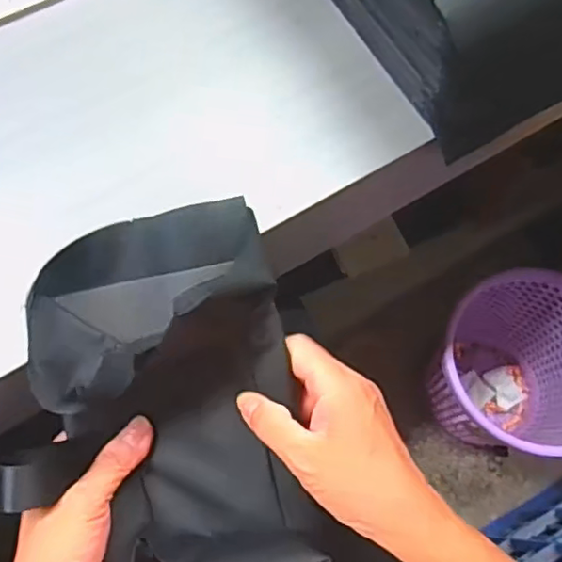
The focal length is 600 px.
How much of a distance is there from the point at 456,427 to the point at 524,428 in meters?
0.17

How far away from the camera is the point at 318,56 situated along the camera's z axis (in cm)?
50.5

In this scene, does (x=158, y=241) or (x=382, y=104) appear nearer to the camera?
(x=158, y=241)

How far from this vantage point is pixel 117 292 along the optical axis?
14.30 inches

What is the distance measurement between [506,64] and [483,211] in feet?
1.86

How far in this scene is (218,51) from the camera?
19.73 inches

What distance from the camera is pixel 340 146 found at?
1.598ft

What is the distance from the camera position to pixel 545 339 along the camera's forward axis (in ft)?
3.49

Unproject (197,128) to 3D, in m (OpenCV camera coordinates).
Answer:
(-0.071, -0.124, 0.488)

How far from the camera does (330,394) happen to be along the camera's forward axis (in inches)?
13.30

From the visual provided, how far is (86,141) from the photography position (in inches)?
18.66

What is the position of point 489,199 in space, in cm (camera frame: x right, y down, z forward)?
(32.1, -12.7, 98.9)

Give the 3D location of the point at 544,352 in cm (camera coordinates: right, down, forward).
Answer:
(44.2, 12.4, 107.6)

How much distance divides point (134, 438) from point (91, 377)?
4.7cm

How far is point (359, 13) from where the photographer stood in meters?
0.49

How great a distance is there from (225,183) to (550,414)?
0.80 meters

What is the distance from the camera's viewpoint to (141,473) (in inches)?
14.60

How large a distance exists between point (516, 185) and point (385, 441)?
741 mm

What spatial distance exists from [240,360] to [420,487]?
12.1cm
